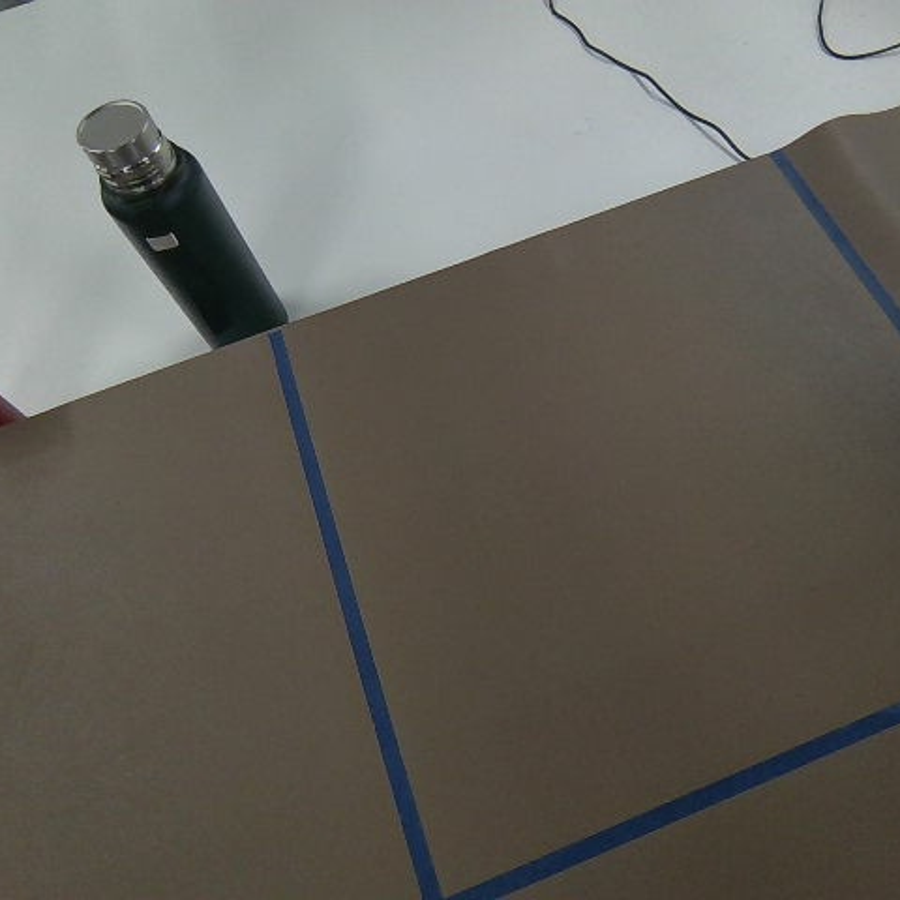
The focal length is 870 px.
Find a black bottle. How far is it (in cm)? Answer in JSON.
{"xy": [156, 192], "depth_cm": 58.4}
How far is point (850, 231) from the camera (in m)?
0.63
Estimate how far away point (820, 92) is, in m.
0.84
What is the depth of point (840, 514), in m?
0.53
